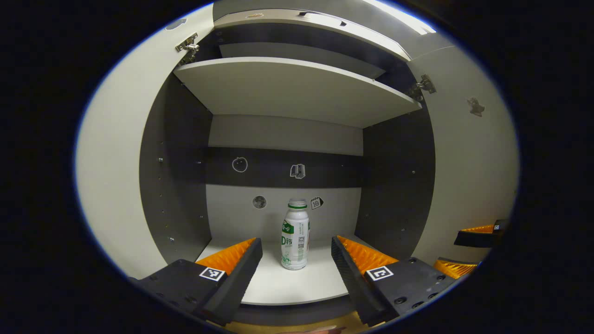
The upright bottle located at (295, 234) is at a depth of 28.2cm.
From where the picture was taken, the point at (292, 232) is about 28.2cm away.
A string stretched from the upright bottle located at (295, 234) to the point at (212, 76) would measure 38.5cm.
